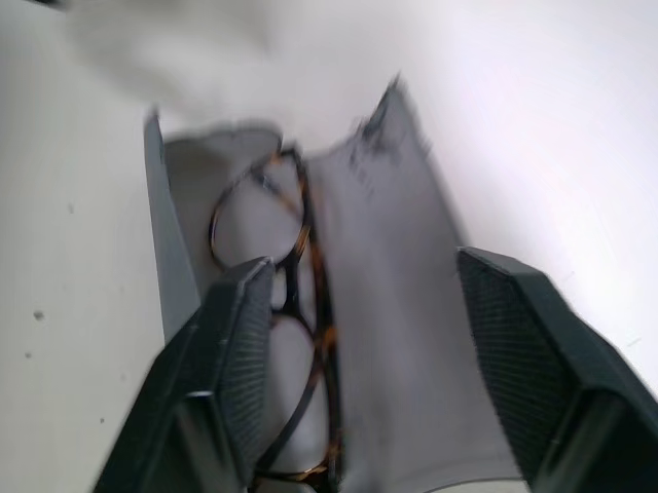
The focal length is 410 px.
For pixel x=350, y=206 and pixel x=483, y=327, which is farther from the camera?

pixel x=350, y=206

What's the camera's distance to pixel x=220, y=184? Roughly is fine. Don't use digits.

eighteen centimetres

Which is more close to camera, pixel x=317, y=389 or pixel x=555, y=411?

pixel x=555, y=411

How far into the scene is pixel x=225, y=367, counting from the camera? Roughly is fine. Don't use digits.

six centimetres

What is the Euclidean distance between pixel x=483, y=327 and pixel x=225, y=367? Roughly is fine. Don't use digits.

six centimetres

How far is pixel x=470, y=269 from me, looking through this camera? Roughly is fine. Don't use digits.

ten centimetres

